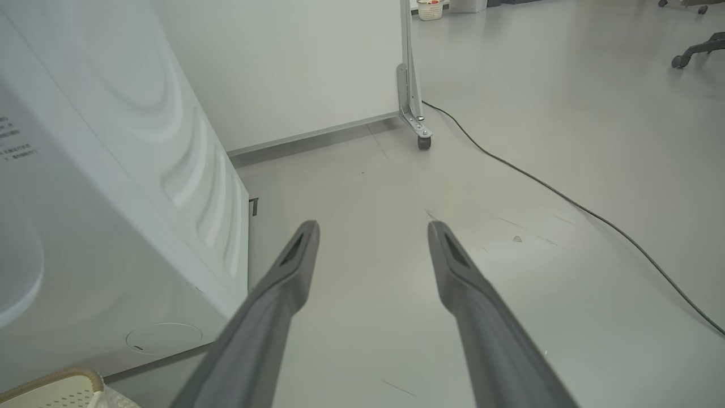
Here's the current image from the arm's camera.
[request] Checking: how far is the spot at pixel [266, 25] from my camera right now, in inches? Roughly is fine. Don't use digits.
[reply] Twenty-nine inches
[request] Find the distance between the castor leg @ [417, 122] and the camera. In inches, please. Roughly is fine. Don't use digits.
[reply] Thirty-eight inches
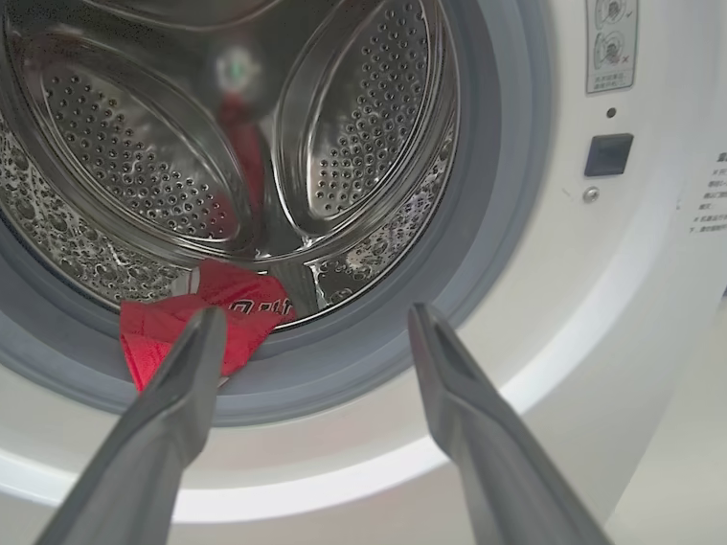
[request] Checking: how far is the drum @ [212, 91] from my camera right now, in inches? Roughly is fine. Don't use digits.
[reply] Twenty inches
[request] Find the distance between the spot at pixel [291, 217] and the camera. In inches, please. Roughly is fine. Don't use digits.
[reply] Twenty-four inches
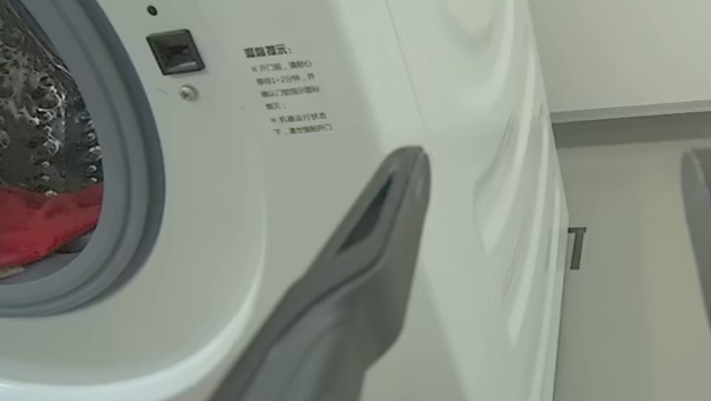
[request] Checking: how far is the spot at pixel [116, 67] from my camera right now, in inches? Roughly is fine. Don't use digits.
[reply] Fourteen inches
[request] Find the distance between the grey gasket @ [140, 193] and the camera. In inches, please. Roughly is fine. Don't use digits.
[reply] Sixteen inches
